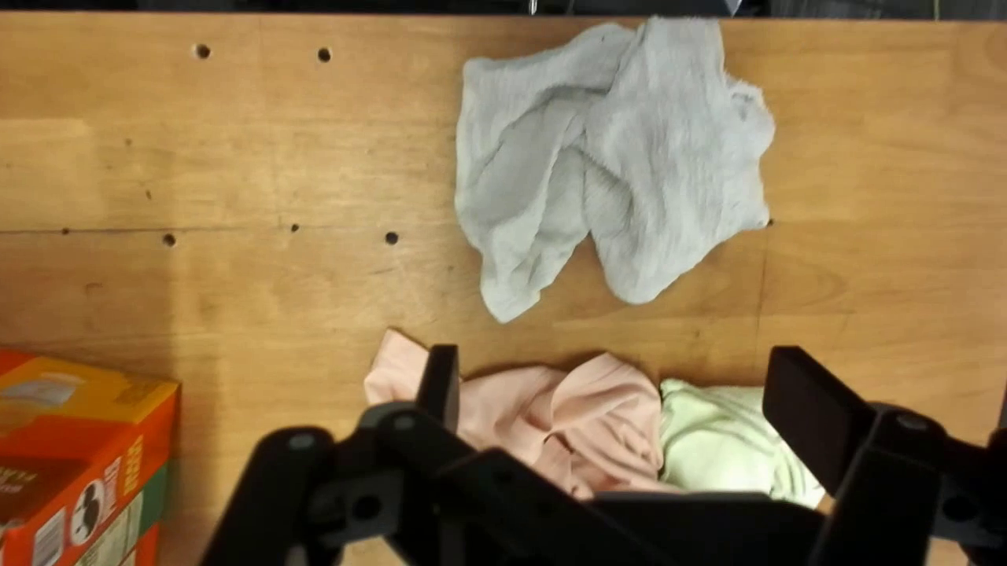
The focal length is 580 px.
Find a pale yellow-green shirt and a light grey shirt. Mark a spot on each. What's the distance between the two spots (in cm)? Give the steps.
Pale yellow-green shirt: at (720, 448), depth ≈ 44.0 cm
Light grey shirt: at (669, 158), depth ≈ 35.1 cm
Gap across the image ≈ 21.2 cm
Depth gap = 44.0 - 35.1 = 8.9 cm
Straight-line distance = sqrt(gap across the image^2 + depth gap^2) = sqrt(21.2^2 + 8.9^2) = 23.0 cm
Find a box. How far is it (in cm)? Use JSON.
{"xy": [87, 448], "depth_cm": 34.5}
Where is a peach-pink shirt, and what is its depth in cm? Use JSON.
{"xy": [582, 417], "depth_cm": 43.0}
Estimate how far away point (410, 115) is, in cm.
40.6
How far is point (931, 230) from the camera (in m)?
0.455
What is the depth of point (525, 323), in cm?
44.9
